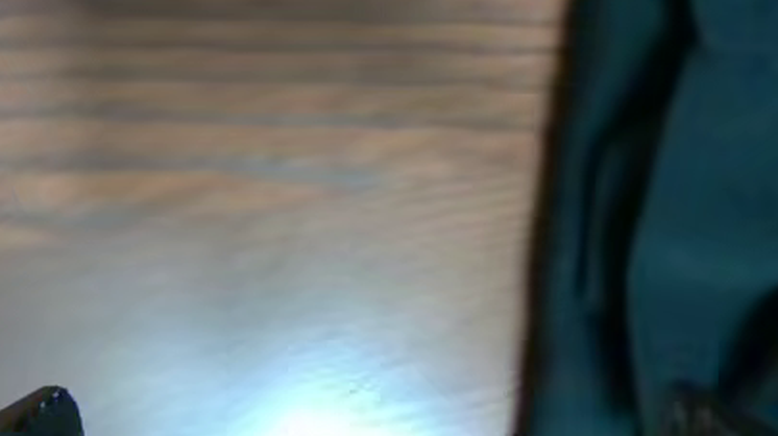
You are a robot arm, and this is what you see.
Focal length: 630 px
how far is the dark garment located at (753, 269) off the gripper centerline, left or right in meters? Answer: 0.124 m to the right
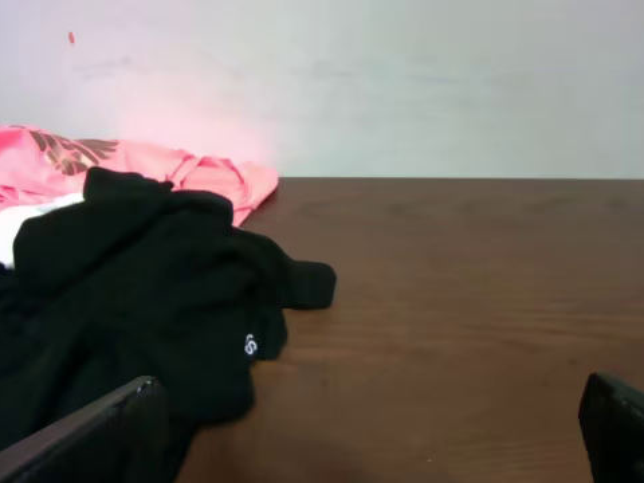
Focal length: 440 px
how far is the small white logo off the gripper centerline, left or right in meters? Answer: 0.079 m to the left
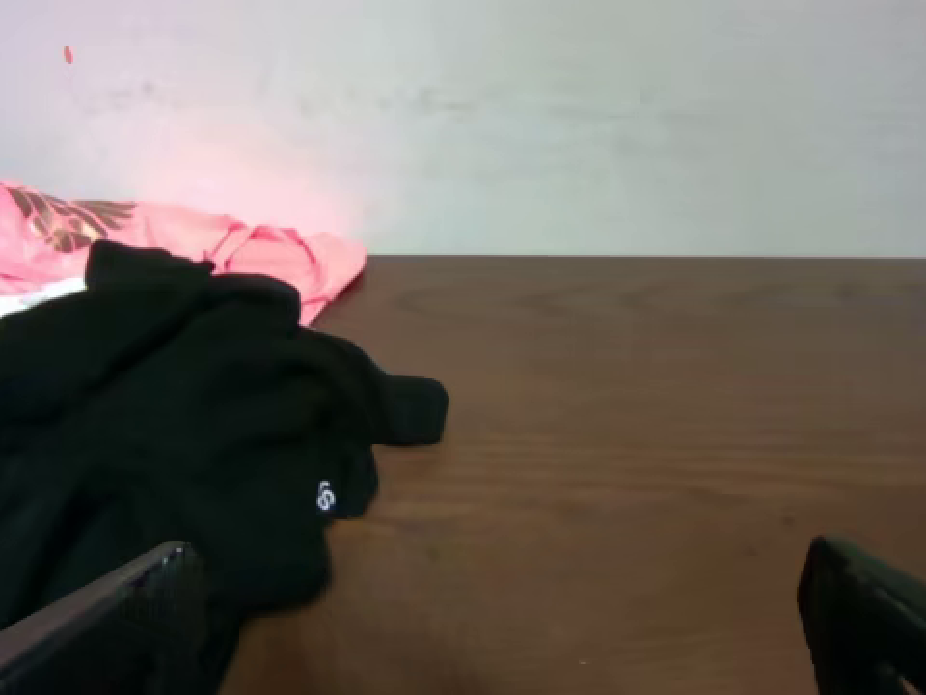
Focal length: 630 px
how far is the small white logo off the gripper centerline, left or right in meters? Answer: 0.079 m to the left
